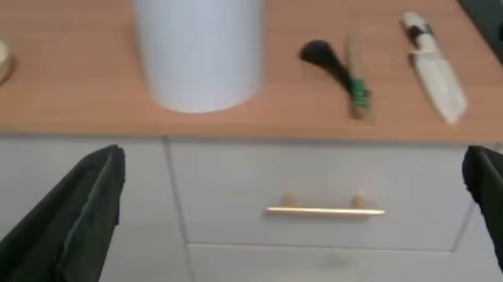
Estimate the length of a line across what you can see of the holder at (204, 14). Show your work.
True size: about 12.7 cm
Edge pixels: (136, 17), (260, 13)
Size in the image = sqrt((260 - 136)^2 + (17 - 13)^2) = 124 px
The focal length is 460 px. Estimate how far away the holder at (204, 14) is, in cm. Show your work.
Distance = focal length * true size / size in the image = 460 * 12.7 / 124 = 47.1 cm
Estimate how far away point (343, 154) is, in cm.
54.2
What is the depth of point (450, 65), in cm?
59.8
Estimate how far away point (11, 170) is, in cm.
59.1
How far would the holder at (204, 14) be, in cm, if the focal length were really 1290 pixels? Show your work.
Distance = focal length * true size / size in the image = 1290 * 12.7 / 124 = 132.1 cm
